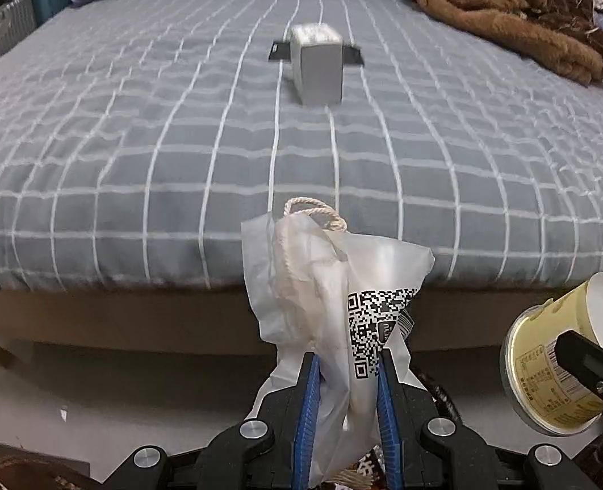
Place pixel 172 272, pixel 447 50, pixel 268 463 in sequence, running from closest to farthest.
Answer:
pixel 268 463
pixel 172 272
pixel 447 50

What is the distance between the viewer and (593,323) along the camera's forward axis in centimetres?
11.4

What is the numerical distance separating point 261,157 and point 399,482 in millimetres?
247

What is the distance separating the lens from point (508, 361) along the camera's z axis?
6.40 inches

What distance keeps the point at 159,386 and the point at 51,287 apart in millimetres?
464

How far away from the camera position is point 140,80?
1.151 ft

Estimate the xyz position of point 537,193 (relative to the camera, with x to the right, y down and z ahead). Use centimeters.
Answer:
(22.3, -5.5, 27.7)

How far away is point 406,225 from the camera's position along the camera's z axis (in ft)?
0.829

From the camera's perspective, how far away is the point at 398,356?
0.107 meters

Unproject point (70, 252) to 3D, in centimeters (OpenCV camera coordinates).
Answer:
(-19.8, 0.1, 25.0)

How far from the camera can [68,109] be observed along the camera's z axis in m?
0.315

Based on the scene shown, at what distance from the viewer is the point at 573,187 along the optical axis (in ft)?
0.961

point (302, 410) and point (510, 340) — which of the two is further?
point (510, 340)

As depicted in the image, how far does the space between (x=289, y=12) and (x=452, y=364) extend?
0.808m

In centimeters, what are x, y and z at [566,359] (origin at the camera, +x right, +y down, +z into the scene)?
(12.0, 5.0, 12.0)

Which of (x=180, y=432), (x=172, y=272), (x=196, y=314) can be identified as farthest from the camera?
(x=180, y=432)

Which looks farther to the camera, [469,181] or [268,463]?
[469,181]

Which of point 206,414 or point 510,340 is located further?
point 206,414

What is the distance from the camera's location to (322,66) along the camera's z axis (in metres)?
0.301

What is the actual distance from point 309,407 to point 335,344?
0.030m

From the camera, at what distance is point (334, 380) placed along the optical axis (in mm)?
109

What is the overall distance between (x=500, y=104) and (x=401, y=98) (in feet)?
0.534

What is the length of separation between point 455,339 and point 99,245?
16.79 inches
